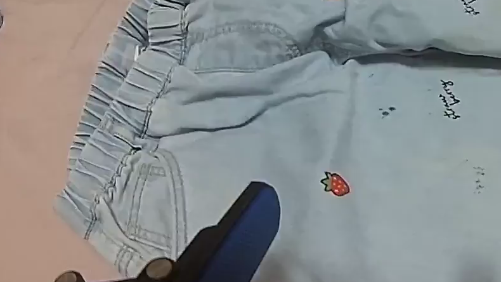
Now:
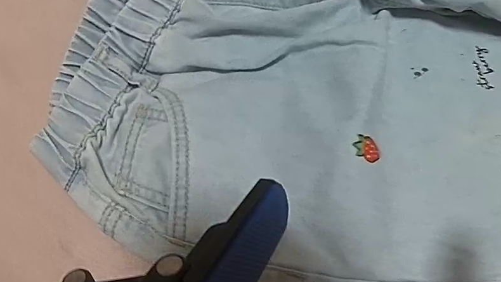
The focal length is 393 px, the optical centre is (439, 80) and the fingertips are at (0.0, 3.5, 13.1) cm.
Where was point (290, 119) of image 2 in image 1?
[269, 165]
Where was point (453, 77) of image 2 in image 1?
[421, 111]
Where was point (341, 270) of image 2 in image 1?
out of view
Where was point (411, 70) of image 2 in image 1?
[380, 110]
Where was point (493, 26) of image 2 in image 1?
[459, 59]
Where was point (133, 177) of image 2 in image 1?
[140, 224]
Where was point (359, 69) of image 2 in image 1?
[327, 116]
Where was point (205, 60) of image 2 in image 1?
[195, 121]
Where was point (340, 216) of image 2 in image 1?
[315, 246]
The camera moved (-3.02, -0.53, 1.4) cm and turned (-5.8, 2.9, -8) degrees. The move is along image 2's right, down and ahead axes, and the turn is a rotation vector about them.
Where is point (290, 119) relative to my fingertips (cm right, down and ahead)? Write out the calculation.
Same point in image 1: (269, 165)
Lens distortion: too large to triangulate
Depth ≈ 15.7 cm
Right of the camera ≈ -6.3 cm
Down from the camera ≈ 1.7 cm
From the fingertips = (right, down, depth) − fingertips = (-6.3, 1.7, 15.7) − (0.0, 3.5, 13.1) = (-6.3, -1.8, 2.6) cm
Between the fingers? no
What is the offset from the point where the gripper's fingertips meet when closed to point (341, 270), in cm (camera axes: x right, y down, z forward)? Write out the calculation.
Same point in image 1: out of view, so can't triangulate
Depth ≈ 13.6 cm
Right of the camera ≈ -3.8 cm
Down from the camera ≈ 7.4 cm
From the fingertips = (right, down, depth) − fingertips = (-3.8, 7.4, 13.6) − (0.0, 3.5, 13.1) = (-3.8, 3.9, 0.5) cm
Between the fingers? no
